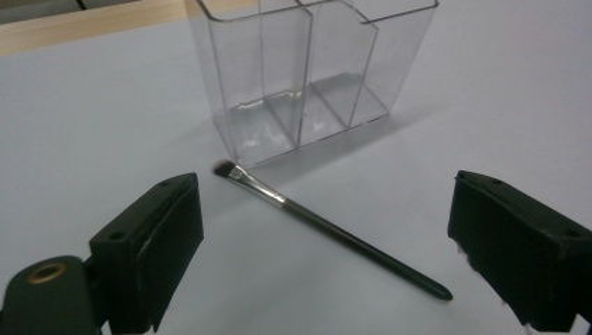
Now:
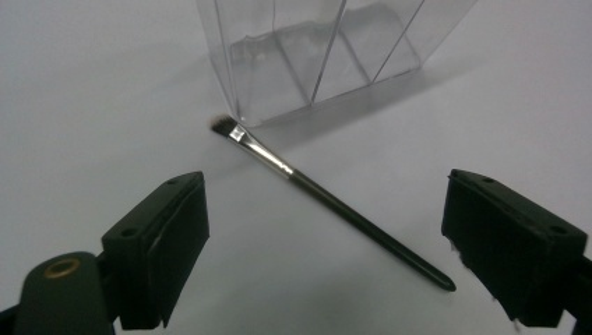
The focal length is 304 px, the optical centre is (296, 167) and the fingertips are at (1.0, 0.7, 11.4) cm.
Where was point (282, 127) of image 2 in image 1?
[275, 168]
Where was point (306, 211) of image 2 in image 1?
[300, 235]
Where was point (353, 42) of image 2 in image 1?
[329, 100]
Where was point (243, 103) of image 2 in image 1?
[240, 150]
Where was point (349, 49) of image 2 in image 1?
[326, 105]
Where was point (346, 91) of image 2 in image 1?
[327, 135]
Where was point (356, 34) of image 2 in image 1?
[331, 94]
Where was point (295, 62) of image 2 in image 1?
[282, 117]
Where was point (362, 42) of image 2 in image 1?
[336, 100]
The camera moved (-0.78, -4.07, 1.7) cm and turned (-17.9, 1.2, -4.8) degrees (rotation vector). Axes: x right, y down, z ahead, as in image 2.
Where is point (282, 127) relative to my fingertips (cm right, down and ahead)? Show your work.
In image 1: (275, 168)
Lens distortion: small
With the camera's turn undone = (275, 168) rotated by (17.9, -1.2, 4.8) degrees = (271, 68)
Shift in y = 68 − 127 = -59 px
Pixels from centre = 68 − 167 = -99 px
Depth = (focal length × move down − pixels from centre × move ahead) ÷ shift = (304 × (-4.07) − (-99) × 1.7) ÷ (-59) = (-1237.28 − (-168.3)) ÷ (-59) = -1068.98 ÷ (-59) = 18.1 cm
Right of the camera = (x − centre x) × depth ÷ focal length = (282 − 296) × 18.1 ÷ 304 = -0.8 cm
Down from the camera = (y − centre y) × depth ÷ focal length = (127 − 167) × 18.1 ÷ 304 = -2.4 cm
Offset = (right, down, depth) − fingertips = (-0.8, -2.4, 18.1) − (1.0, 0.7, 11.4) = (-1.8, -3.1, 6.7) cm
Between the fingers? no
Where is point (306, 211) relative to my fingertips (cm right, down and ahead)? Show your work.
In image 1: (300, 235)
Lens distortion: small
With the camera's turn undone = (300, 235) rotated by (17.9, -1.2, 4.8) degrees = (292, 139)
Shift in y = 139 − 211 = -72 px
Pixels from centre = 139 − 167 = -28 px
Depth = (focal length × move down − pixels from centre × move ahead) ÷ shift = (304 × (-4.07) − (-28) × 1.7) ÷ (-72) = (-1237.28 − (-47.6)) ÷ (-72) = -1189.68 ÷ (-72) = 16.5 cm
Right of the camera = (x − centre x) × depth ÷ focal length = (306 − 296) × 16.5 ÷ 304 = 0.5 cm
Down from the camera = (y − centre y) × depth ÷ focal length = (211 − 167) × 16.5 ÷ 304 = 2.4 cm
Offset = (right, down, depth) − fingertips = (0.5, 2.4, 16.5) − (1.0, 0.7, 11.4) = (-0.5, 1.7, 5.1) cm
Between the fingers? no
